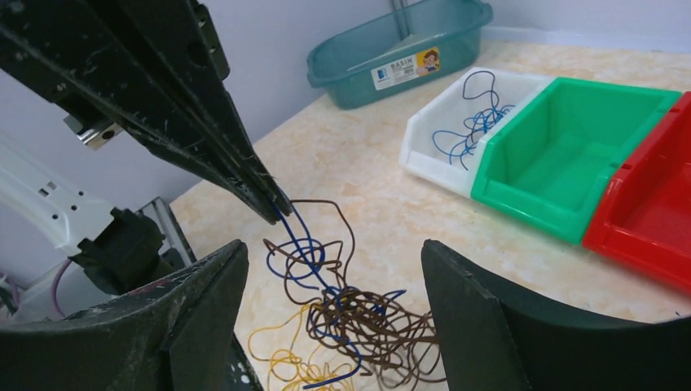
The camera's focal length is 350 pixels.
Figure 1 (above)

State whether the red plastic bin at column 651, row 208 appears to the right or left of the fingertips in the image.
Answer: right
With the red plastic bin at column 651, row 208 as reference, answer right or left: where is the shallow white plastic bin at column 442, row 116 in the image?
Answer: left
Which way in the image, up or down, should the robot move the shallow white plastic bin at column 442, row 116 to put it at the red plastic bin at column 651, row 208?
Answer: down
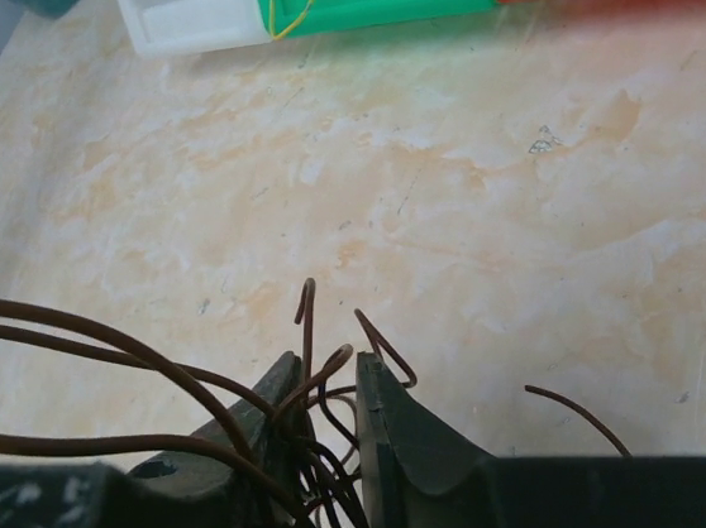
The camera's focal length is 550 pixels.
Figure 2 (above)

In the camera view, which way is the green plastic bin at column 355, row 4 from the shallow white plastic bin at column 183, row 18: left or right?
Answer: right
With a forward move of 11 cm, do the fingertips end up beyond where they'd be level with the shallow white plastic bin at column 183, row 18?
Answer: no
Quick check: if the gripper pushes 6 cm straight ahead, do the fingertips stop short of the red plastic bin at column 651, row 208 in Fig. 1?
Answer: yes
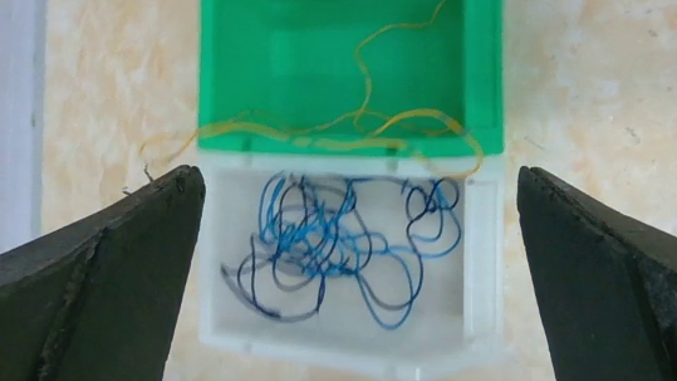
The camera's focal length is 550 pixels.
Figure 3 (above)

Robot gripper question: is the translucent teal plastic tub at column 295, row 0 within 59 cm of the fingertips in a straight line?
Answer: yes
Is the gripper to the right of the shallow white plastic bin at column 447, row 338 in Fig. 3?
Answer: no
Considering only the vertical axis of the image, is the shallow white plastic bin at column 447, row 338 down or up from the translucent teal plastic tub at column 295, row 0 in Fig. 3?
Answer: down
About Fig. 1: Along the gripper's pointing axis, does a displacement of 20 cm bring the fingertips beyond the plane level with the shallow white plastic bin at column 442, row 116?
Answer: no
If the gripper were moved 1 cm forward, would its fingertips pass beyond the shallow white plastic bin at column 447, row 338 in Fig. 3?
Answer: no
